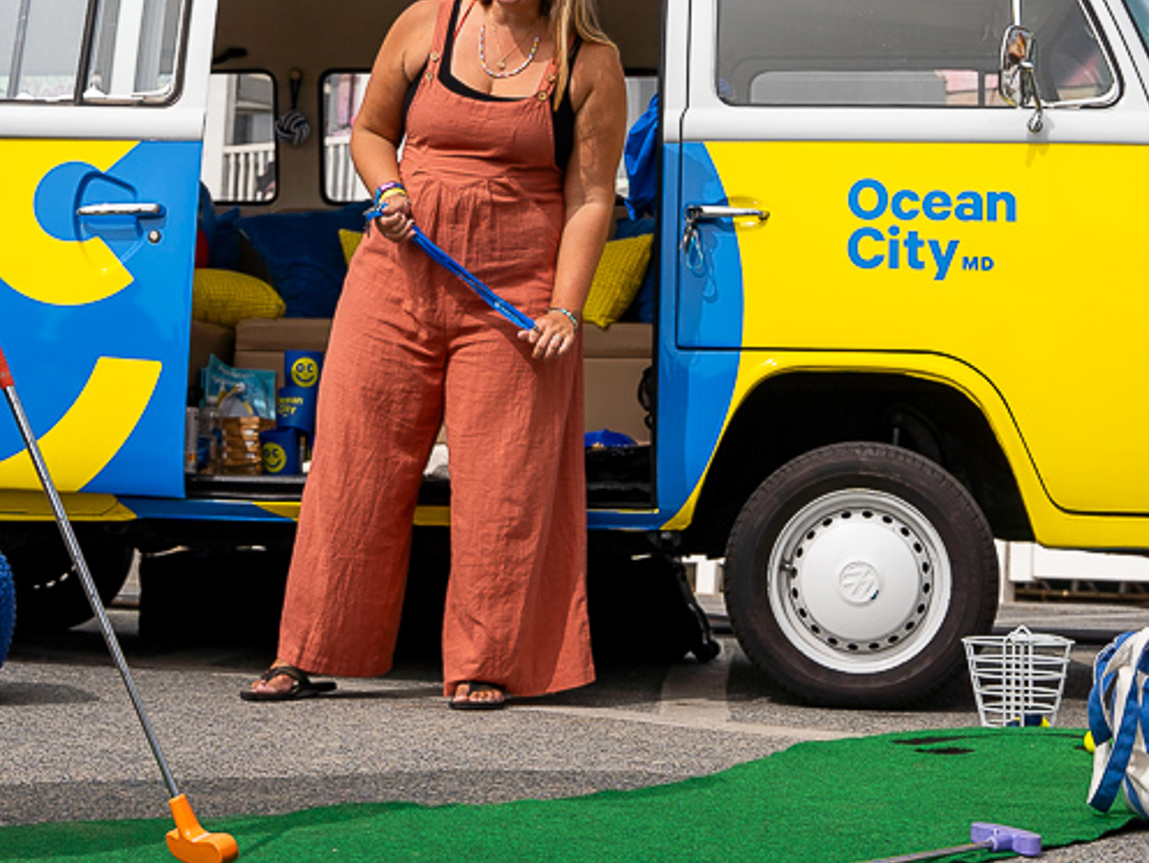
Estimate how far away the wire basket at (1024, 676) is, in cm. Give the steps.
Edges: (963, 643), (1073, 643)
True span: about 26.9 cm
Span in pixels = 1073 - 963 = 110 px
Focal length: about 1990 px
Depth = focal length * true span / span in pixels = 1990 * 26.9 / 110 = 486.6 cm
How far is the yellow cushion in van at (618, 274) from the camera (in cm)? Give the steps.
Edges: (634, 234), (601, 329)
True span: about 29.7 cm
Span in pixels = sqrt((634 - 601)^2 + (329 - 234)^2) = 101 px
Depth = focal length * true span / span in pixels = 1990 * 29.7 / 101 = 585.2 cm
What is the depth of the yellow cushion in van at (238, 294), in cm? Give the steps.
Edges: (192, 294), (285, 306)
True span: about 29.4 cm
Span in pixels = sqrt((285 - 192)^2 + (306 - 294)^2) = 94 px
Depth = focal length * true span / span in pixels = 1990 * 29.4 / 94 = 622.4 cm
